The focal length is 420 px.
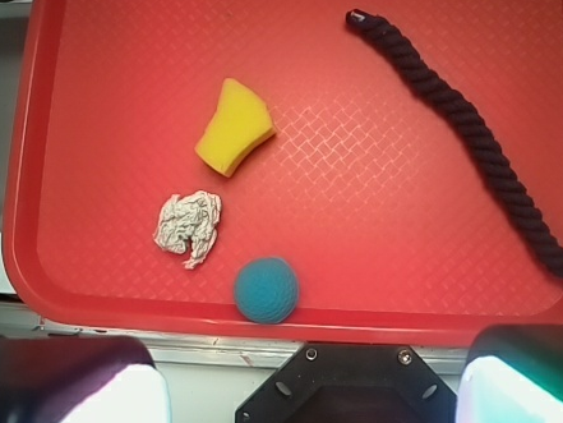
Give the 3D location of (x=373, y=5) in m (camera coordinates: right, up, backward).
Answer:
(0.068, 0.152, -0.305)

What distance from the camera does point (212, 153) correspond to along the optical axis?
27.6 centimetres

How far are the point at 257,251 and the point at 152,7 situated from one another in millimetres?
203

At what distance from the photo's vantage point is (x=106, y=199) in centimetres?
30.7

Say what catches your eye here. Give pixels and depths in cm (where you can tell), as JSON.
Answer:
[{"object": "red tray", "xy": [111, 54], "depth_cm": 31.9}, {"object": "blue rope", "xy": [469, 137]}, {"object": "crumpled white paper wad", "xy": [188, 226], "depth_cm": 28.5}, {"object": "light blue ball", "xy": [266, 289], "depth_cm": 26.8}, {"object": "yellow sponge", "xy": [234, 128], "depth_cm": 27.4}]

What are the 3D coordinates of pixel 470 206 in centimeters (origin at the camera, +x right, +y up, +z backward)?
(13.0, 0.4, -28.6)

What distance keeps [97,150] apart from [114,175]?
0.024 metres

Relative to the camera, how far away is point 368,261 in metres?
0.288

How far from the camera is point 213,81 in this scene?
0.309m

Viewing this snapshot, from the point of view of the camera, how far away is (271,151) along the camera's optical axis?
30.0cm

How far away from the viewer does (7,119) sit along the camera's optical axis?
13.56 inches

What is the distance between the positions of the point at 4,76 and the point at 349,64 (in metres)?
0.290

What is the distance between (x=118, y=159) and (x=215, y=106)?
81 mm

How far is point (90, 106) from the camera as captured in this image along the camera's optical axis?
12.43 inches

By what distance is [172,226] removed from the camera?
28.5 centimetres
